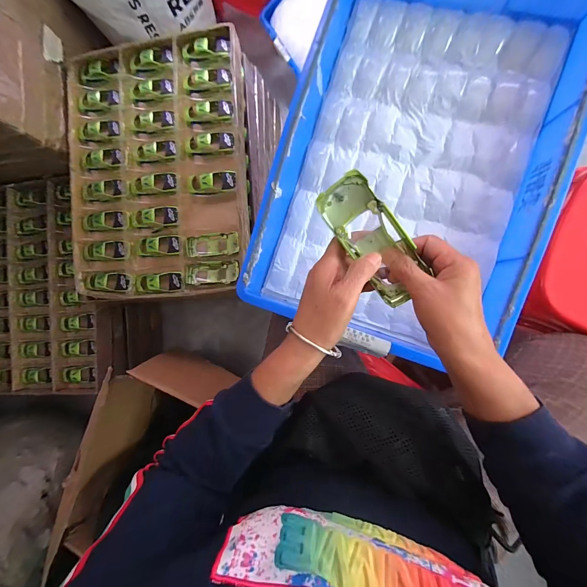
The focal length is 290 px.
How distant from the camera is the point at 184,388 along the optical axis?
84.5cm

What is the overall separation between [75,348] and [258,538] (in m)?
0.89

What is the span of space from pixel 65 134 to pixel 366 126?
2.558ft

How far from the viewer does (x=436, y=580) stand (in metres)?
0.19

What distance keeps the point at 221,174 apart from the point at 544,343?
28.34 inches

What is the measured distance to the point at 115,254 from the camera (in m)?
0.74

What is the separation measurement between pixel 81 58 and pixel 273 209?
0.79 metres

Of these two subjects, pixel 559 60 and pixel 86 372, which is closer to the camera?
pixel 559 60

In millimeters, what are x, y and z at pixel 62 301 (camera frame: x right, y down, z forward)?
(-696, 25, 871)

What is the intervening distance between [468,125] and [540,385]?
39.9 centimetres

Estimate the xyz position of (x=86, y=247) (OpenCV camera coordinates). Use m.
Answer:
(-0.543, -0.120, 0.757)

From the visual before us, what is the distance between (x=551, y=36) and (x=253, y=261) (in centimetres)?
55.0

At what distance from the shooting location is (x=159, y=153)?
73.2 cm

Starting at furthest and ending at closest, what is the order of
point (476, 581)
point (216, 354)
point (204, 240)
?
point (216, 354) → point (204, 240) → point (476, 581)

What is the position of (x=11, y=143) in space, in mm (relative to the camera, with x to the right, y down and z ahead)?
(-1002, -533, 1028)

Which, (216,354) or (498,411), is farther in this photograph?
(216,354)

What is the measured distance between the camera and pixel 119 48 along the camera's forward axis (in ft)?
2.45

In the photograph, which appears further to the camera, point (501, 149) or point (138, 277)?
point (138, 277)

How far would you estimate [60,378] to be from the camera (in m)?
0.85

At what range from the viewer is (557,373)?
41.5 cm

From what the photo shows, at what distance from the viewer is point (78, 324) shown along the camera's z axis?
0.86 meters

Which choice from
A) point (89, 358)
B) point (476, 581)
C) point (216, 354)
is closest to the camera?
point (476, 581)

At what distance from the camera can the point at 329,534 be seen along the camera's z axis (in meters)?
0.21
